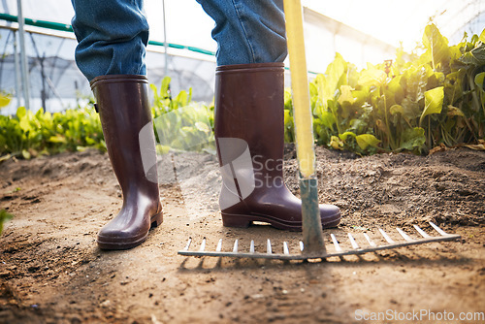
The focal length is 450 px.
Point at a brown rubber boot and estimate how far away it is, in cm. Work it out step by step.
Position in the image: (129, 158)
Endpoints: (123, 75), (135, 245)
Apparent span = sqrt((135 - 123)^2 + (245 - 75)^2) = 170 px
Actual span ≈ 39.7 cm
Depth = focal length * actual span / apparent span = 450 * 39.7 / 170 = 105.1 cm
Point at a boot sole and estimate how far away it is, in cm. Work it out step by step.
Position in the image: (273, 221)
Endpoints: (222, 220), (339, 222)
Apparent span = sqrt((339 - 222)^2 + (222 - 220)^2) = 117 px
Actual span ≈ 27.5 cm
Depth = focal length * actual span / apparent span = 450 * 27.5 / 117 = 105.8 cm
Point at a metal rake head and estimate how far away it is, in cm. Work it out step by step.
Position in the image: (324, 253)
Endpoints: (178, 253), (460, 238)
Apparent span = sqrt((460 - 178)^2 + (253 - 238)^2) = 282 px
Actual span ≈ 50.4 cm
Depth = focal length * actual span / apparent span = 450 * 50.4 / 282 = 80.4 cm
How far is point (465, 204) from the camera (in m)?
1.03
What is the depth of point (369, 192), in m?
1.17
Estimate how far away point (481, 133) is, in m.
1.28
